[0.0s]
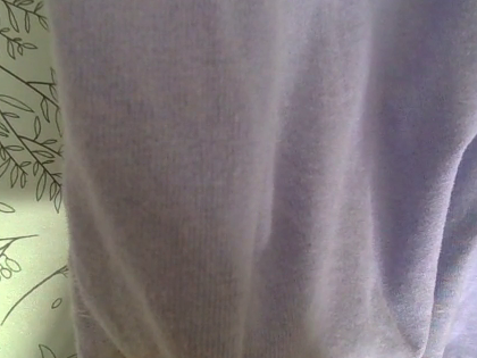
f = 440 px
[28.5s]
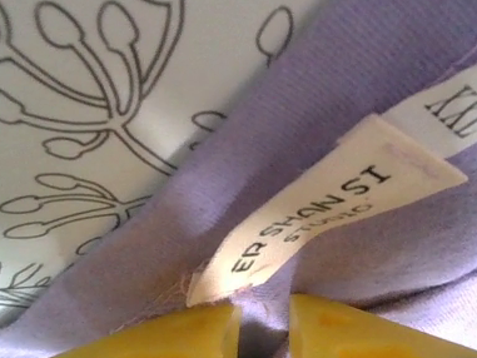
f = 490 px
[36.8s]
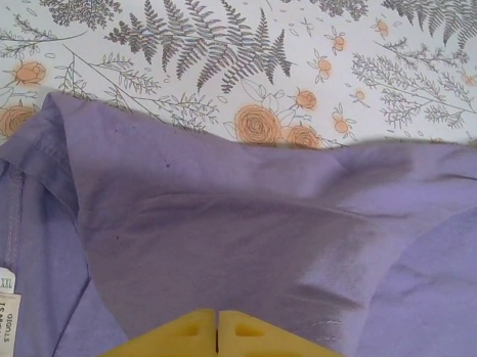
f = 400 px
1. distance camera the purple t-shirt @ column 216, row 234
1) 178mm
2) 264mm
2
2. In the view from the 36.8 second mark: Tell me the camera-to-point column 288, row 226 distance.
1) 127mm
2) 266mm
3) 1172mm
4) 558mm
2
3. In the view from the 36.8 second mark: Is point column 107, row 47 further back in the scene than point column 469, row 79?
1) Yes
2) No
2
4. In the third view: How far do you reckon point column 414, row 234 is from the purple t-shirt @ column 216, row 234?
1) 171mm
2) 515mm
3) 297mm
1
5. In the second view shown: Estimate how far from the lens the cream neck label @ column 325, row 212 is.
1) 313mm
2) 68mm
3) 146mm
2
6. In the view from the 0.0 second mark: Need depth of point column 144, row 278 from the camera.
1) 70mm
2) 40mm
1
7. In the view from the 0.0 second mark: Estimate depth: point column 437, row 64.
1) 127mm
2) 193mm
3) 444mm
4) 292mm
1
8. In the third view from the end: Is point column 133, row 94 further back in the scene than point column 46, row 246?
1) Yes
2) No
2
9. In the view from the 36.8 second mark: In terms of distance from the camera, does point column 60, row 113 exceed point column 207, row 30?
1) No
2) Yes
1
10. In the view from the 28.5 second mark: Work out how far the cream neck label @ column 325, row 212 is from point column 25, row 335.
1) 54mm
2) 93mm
1
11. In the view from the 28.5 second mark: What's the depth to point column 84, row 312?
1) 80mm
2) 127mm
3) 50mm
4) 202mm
1
